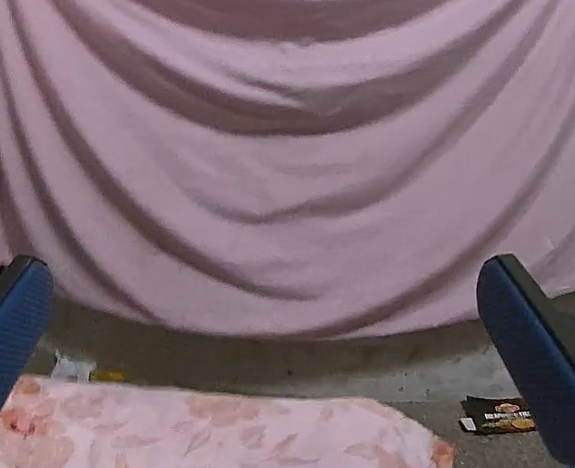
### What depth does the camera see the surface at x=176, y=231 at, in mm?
1083 mm.

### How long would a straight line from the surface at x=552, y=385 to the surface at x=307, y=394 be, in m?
1.241 m.

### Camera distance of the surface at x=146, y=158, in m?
1.085 m.

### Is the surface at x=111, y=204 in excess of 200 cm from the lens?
Nope.

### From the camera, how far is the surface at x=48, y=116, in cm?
107.4 cm.

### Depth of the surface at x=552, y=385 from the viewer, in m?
0.078 m.

